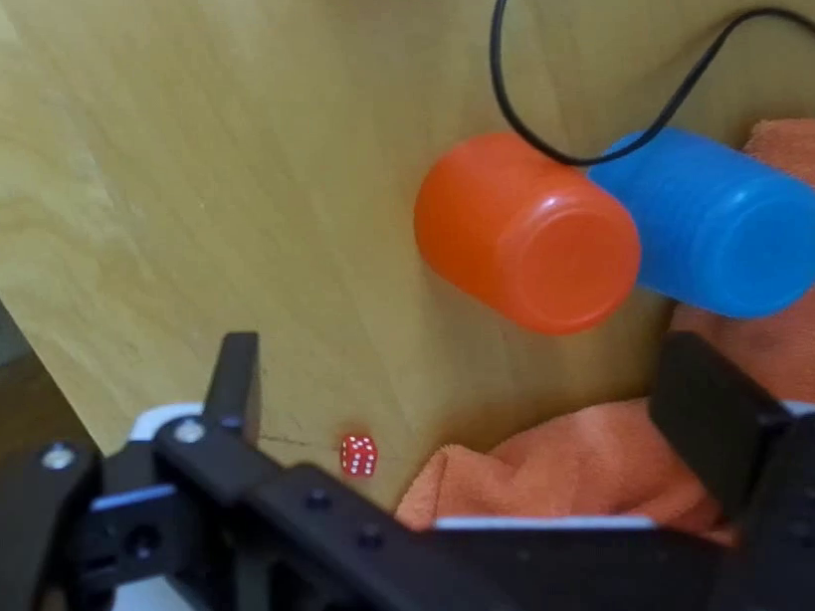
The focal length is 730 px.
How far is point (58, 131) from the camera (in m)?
0.310
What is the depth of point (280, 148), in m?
0.325
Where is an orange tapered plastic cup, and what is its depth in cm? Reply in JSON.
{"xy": [528, 236], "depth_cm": 26.5}
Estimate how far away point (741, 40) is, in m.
0.339
